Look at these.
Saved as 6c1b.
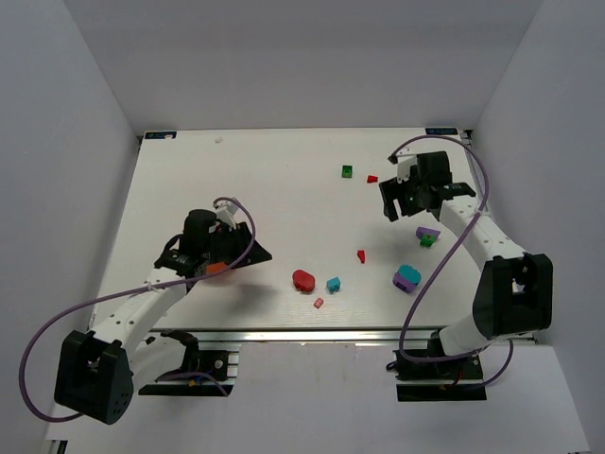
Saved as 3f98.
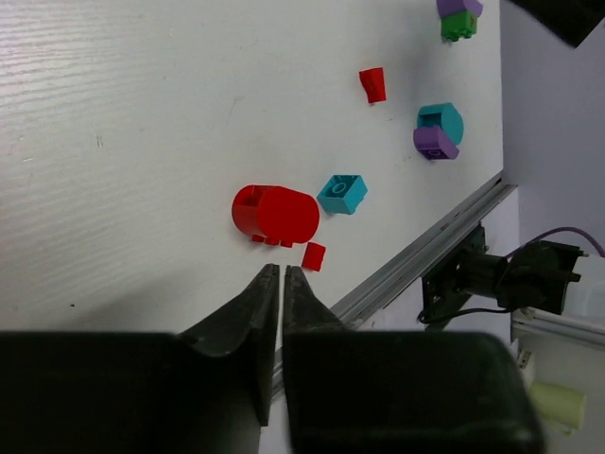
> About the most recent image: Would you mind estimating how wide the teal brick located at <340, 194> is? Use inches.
1.6 inches
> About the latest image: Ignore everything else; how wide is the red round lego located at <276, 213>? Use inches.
1.6 inches
